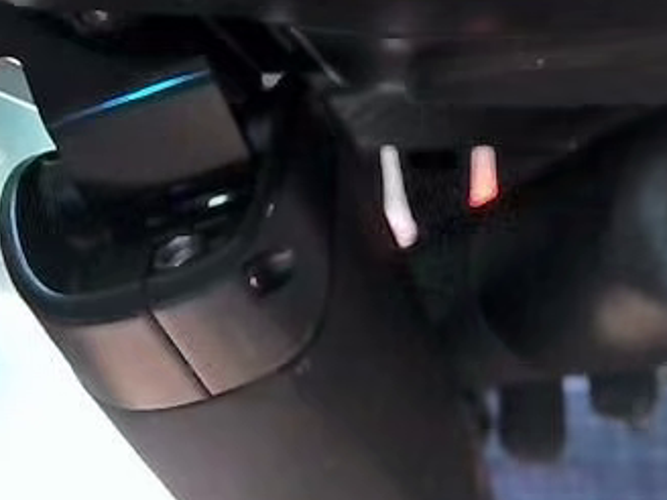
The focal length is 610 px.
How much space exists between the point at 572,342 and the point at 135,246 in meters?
0.048

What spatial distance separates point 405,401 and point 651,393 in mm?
106

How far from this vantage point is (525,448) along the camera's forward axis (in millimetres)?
146

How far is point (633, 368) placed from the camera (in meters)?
0.069

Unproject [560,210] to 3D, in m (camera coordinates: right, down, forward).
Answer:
(0.026, -0.005, 0.069)

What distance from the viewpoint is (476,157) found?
0.098m

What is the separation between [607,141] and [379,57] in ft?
0.096

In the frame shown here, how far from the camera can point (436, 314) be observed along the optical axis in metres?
0.085

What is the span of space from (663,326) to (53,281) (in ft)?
0.199

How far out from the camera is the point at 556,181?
0.072m

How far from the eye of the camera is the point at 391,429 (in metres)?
0.069

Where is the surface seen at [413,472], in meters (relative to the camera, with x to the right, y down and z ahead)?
(0.010, 0.028, 0.073)

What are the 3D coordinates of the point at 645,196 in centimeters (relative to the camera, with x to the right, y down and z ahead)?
(3.2, -0.6, 6.1)

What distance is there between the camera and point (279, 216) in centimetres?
5.9

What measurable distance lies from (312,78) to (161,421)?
3.8 centimetres

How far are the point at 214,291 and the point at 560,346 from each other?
0.041m

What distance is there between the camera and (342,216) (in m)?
0.065

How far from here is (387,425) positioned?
69mm
